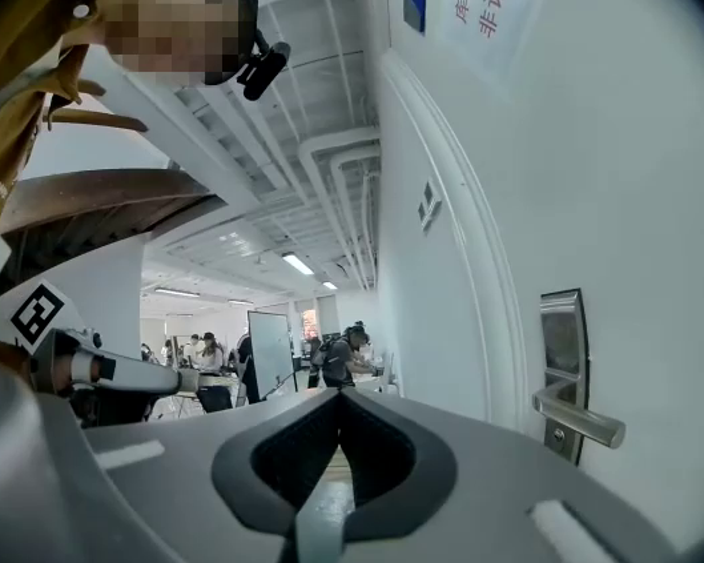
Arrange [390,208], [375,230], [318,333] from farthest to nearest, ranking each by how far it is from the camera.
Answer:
[318,333] → [375,230] → [390,208]

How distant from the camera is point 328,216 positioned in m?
1.918

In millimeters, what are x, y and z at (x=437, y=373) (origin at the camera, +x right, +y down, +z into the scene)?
(380, 401, 806)

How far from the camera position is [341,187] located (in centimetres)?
152.8

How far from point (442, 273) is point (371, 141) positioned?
1.085m

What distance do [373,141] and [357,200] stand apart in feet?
2.695

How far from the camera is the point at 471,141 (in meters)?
0.314

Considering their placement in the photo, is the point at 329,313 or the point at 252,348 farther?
the point at 329,313

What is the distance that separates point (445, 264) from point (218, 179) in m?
1.630

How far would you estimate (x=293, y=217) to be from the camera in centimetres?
230.5

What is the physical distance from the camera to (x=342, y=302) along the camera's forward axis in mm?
4295

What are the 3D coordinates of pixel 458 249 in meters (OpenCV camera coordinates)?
(0.266, -0.082, 0.473)

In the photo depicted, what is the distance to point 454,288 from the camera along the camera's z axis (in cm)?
53.5

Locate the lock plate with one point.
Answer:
[562, 356]

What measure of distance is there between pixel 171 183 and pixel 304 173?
3.447 feet

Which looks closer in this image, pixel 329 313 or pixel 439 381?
pixel 439 381

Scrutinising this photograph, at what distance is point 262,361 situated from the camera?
1.856 metres

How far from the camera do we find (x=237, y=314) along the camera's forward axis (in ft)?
12.677
